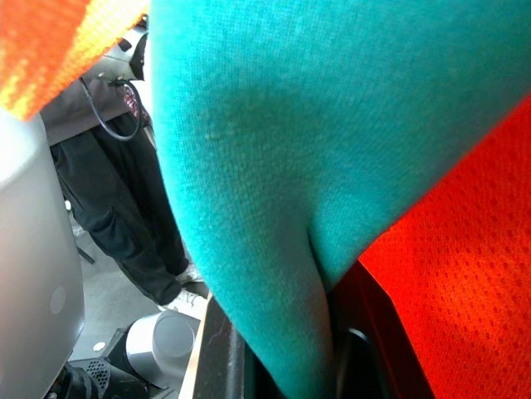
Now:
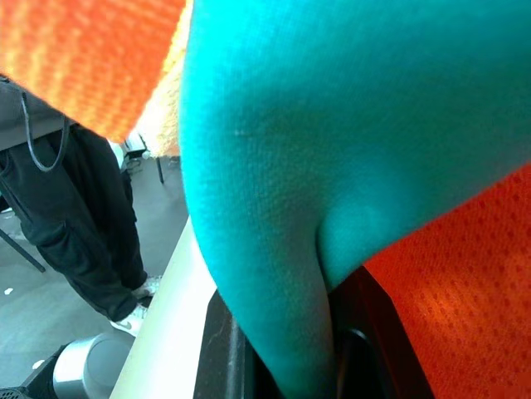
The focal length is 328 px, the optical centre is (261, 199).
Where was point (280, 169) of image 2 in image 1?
moved
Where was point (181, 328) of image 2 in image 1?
hidden
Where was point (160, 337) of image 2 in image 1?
hidden
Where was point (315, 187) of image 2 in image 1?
moved
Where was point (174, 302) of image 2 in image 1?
hidden
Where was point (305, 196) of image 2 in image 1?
moved
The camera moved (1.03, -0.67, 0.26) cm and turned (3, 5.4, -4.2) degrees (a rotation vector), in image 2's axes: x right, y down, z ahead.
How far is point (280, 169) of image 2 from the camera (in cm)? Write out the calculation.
Match in image 1: it moved, so can't triangulate
Depth ≈ 5.2 cm
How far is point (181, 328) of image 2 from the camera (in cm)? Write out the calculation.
Match in image 1: hidden, so can't triangulate
Depth ≈ 25.6 cm
